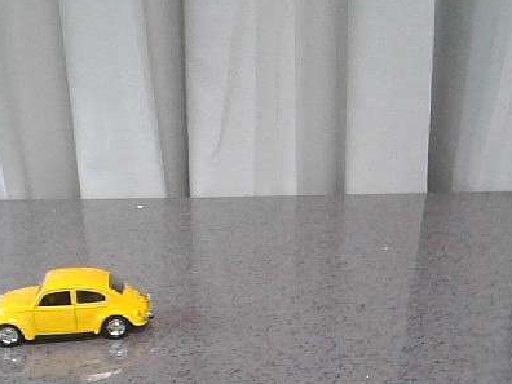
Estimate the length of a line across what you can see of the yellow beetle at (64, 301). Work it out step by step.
Actual span ≈ 4.6 cm
Endpoints: (62, 268), (67, 333)
Span in the image = √((67 - 62)² + (333 - 268)²) = 65 px
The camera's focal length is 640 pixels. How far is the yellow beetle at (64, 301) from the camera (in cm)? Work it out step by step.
Depth = focal length × actual span / span in the image = 640 × 4.6 / 65 = 45.3 cm
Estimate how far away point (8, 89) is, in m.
0.727
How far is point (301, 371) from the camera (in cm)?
37.7
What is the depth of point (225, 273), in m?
0.526
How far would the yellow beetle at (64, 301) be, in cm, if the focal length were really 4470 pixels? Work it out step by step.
Depth = focal length × actual span / span in the image = 4470 × 4.6 / 65 = 316.3 cm
